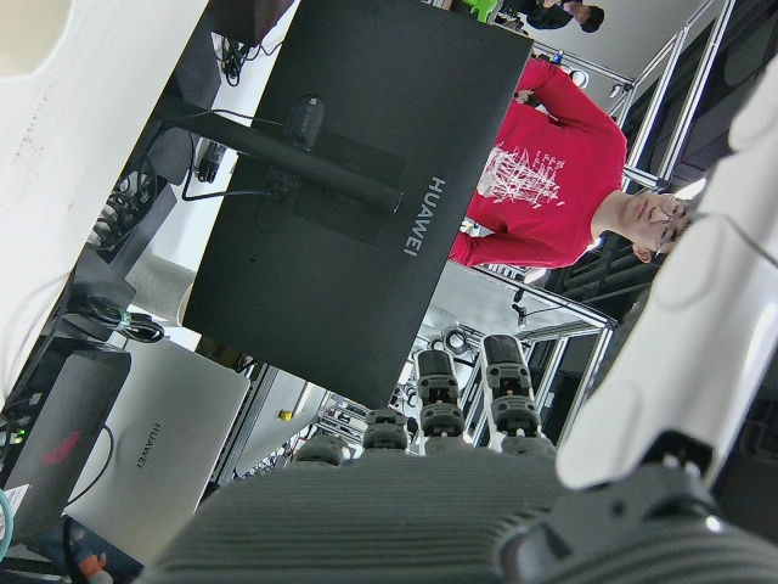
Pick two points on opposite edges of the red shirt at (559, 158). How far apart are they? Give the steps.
Actual size ≈ 49.5 cm
Endpoints: (517, 265), (585, 95)
Size in pixels = sqrt((585 - 517)^2 + (265 - 95)^2) = 183 px
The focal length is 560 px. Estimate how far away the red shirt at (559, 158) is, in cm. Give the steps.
Distance = focal length * actual size / size in pixels = 560 * 49.5 / 183 = 151.5 cm
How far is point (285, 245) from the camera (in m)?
0.762
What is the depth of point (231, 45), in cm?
79.3
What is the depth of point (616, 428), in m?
0.087
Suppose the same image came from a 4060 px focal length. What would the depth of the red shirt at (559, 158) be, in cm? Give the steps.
Distance = focal length * actual size / size in pixels = 4060 * 49.5 / 183 = 1098.2 cm
